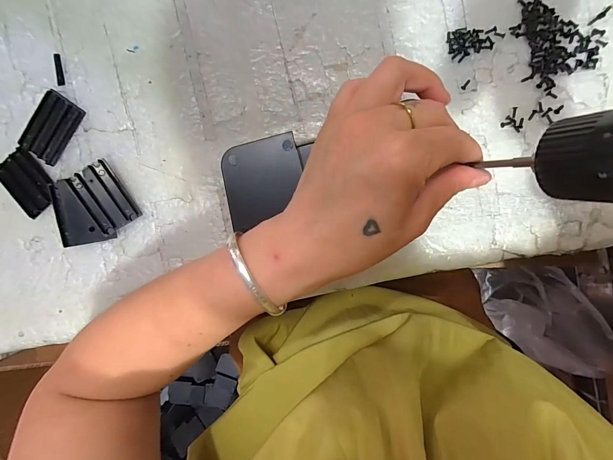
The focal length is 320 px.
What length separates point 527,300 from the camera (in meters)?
0.840

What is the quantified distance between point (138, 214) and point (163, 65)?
12.6 centimetres

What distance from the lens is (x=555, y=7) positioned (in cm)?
23.7

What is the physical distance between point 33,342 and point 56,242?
100mm

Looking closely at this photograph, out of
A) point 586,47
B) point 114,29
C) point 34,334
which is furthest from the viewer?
point 34,334

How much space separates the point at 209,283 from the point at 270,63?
18.1 cm

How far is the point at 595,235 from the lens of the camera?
0.818 feet

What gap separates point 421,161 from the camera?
0.136 m

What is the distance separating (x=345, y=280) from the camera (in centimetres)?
26.8

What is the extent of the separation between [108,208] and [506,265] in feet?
2.752

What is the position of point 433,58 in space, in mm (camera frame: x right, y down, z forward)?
(99, -134, 248)

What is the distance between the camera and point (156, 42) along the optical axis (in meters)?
0.262

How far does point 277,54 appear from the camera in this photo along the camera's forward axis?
0.837 feet

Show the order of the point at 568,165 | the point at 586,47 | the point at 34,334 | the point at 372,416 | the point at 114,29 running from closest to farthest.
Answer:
the point at 568,165
the point at 372,416
the point at 586,47
the point at 114,29
the point at 34,334

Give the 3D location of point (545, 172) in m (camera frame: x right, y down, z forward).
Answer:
(0.096, -0.023, 0.128)

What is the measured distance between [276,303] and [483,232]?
0.584 feet

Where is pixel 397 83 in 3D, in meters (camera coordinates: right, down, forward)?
(0.046, -0.075, 0.162)

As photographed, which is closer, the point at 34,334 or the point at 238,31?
the point at 238,31

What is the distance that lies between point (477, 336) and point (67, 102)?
16.04 inches

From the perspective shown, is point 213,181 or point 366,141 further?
point 213,181

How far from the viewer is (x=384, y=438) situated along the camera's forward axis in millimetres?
174

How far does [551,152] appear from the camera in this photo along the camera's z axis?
12.5 cm

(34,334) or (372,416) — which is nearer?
(372,416)
